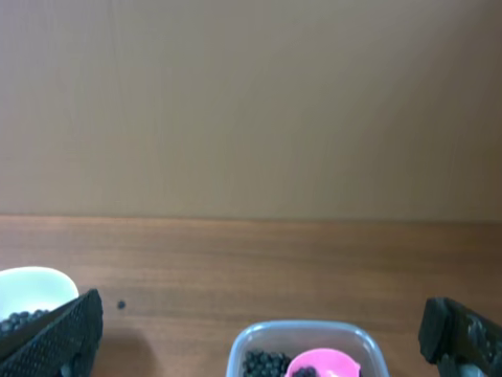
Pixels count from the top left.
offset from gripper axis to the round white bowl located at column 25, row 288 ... Left 30 centimeters and down 21 centimeters.
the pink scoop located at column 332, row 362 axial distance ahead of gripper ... 19 centimeters.
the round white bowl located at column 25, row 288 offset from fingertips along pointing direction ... 25 centimeters.
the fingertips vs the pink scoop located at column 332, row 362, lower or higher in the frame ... Higher.
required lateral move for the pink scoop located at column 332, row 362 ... Right.
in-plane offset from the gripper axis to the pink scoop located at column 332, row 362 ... Right 7 centimeters and down 26 centimeters.
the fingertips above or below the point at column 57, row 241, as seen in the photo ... Below.
